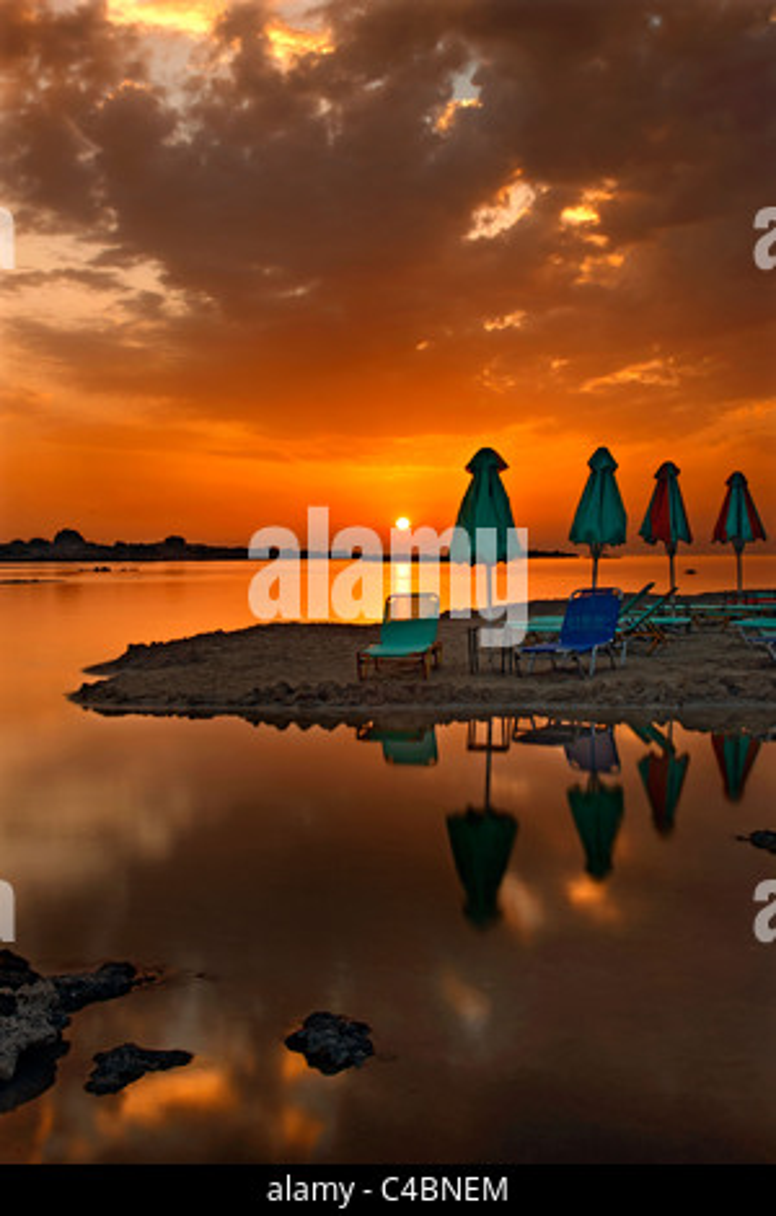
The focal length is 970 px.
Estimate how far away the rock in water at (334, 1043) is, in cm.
366.0
